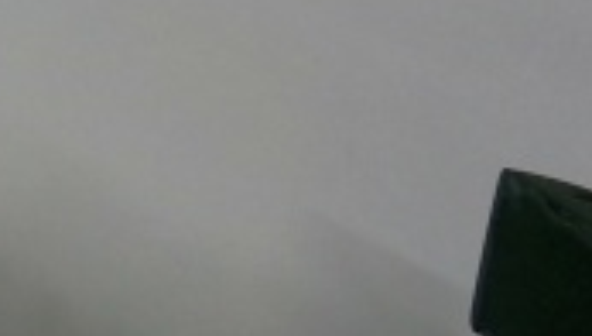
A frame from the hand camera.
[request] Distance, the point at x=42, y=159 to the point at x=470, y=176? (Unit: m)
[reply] I'd say 0.095 metres.
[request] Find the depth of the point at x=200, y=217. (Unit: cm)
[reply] Around 15.0 centimetres.
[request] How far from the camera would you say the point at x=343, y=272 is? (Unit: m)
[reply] 0.152 metres, roughly.
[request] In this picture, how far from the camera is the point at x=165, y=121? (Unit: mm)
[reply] Around 163 millimetres.
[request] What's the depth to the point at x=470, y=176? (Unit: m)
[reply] About 0.179 metres.
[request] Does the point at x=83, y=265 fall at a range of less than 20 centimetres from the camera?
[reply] Yep.
